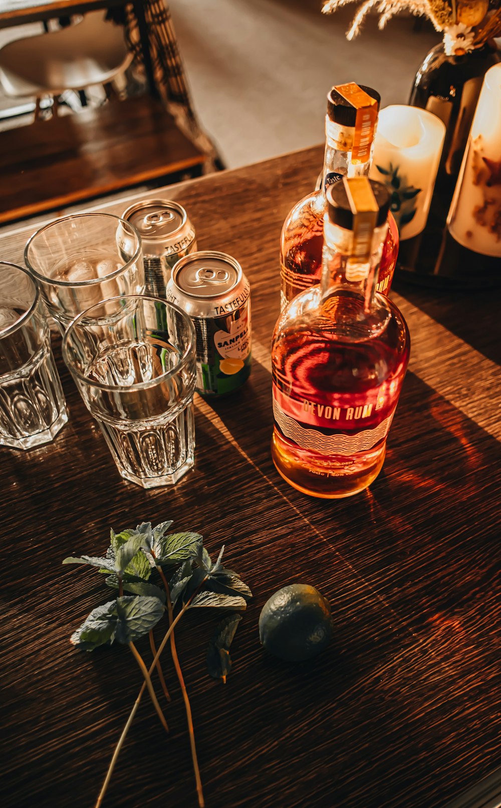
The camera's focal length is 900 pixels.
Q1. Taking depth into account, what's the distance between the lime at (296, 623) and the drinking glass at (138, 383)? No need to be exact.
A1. 21 cm.

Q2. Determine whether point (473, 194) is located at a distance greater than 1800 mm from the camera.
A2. Nope.

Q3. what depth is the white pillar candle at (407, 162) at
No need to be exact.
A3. 70 cm.

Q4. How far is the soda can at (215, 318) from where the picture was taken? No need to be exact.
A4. 61 cm.

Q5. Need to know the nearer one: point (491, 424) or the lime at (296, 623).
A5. The lime at (296, 623).

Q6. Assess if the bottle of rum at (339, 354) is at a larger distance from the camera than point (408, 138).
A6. Nope.

